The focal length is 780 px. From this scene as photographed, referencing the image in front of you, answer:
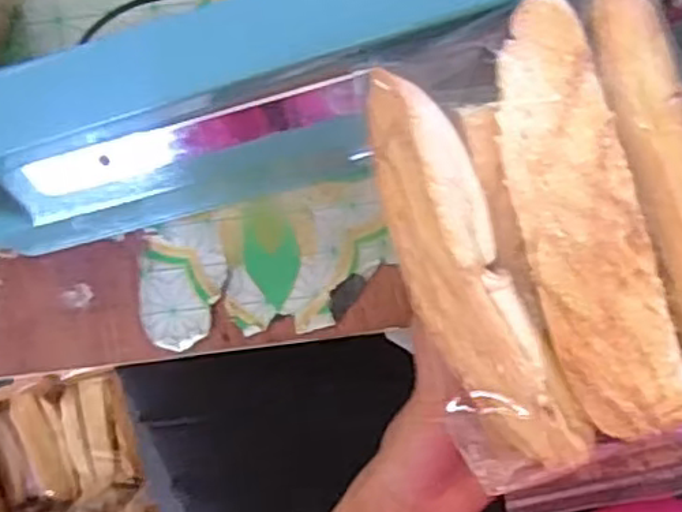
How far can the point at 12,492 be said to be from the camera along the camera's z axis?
1.005 metres

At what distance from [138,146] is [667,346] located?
25.3 centimetres

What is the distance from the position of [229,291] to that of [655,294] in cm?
23.6

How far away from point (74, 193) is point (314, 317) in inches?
5.07

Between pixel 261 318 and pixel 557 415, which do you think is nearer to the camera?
pixel 557 415

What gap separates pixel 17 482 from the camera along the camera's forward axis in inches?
39.69

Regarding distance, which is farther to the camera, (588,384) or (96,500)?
(96,500)

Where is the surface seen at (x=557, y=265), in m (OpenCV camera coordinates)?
(0.069, 0.003, 0.244)

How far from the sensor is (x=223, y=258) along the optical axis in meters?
0.412

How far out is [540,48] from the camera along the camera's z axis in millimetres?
250

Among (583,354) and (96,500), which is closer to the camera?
(583,354)

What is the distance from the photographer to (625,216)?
0.236 m

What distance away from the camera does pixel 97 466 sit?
3.247ft

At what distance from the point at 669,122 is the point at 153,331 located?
284mm

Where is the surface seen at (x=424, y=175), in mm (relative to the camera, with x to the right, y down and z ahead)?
(28, -26, 255)

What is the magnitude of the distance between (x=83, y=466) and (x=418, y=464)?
750 mm

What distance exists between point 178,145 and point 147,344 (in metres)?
0.111

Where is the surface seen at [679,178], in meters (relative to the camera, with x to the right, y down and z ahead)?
(0.105, -0.024, 0.234)

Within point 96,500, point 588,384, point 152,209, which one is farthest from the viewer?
point 96,500

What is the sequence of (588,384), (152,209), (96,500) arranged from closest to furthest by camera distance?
1. (588,384)
2. (152,209)
3. (96,500)

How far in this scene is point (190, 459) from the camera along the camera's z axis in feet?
1.607

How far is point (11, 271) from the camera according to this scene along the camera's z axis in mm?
429

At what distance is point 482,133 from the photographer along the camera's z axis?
261mm
